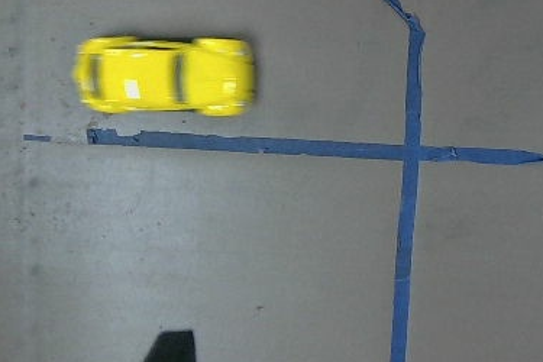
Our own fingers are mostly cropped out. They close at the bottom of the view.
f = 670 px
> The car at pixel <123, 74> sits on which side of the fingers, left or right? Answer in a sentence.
Relative to the end effector, the car at pixel <123, 74> falls on the left.
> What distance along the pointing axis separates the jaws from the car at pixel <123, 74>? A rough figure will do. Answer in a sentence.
The fingertips would come level with the car at pixel <123, 74> after a forward move of 254 mm.
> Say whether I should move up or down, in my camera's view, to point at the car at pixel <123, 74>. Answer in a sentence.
Seen from the hand camera, aiming at the car at pixel <123, 74> calls for a shift up.
